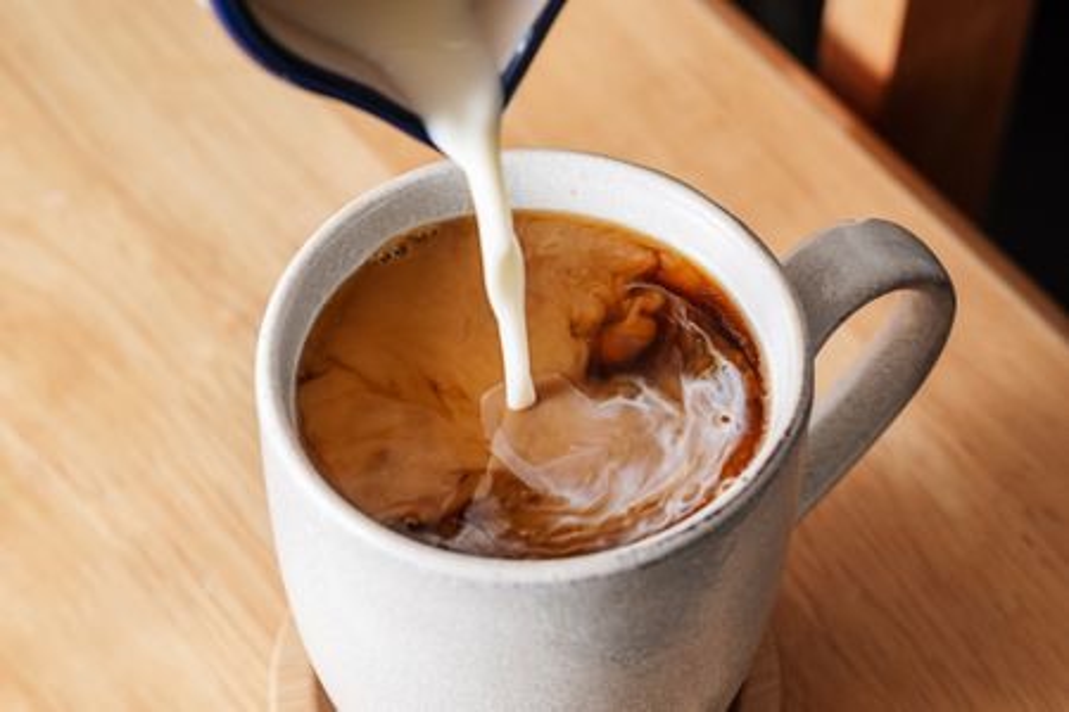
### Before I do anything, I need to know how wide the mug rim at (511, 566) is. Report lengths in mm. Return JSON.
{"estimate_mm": 80}

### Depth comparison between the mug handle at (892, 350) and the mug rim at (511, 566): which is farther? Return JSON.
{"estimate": "mug handle"}

